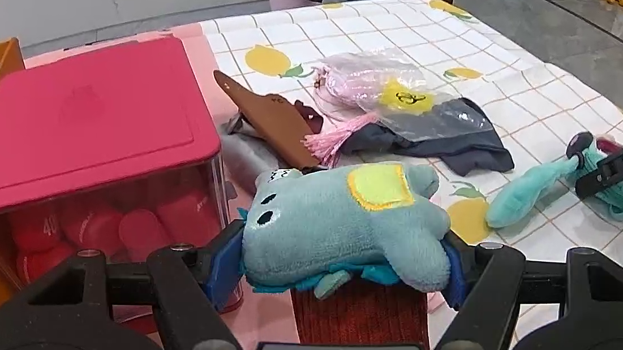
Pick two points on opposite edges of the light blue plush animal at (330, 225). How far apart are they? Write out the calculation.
Physical span ≈ 6.0 cm
Edge pixels: (245, 223), (450, 228)
Span in pixels = √((450 − 245)² + (228 − 223)²) = 205 px
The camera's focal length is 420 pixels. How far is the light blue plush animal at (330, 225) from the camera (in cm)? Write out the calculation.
Distance from the camera = focal length × physical span / span in pixels = 420 × 6.0 / 205 = 12.3 cm
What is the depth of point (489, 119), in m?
0.393
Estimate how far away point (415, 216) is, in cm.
11.3
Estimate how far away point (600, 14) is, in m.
2.152
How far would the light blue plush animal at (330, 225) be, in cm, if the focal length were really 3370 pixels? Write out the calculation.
Distance from the camera = focal length × physical span / span in pixels = 3370 × 6.0 / 205 = 98.6 cm
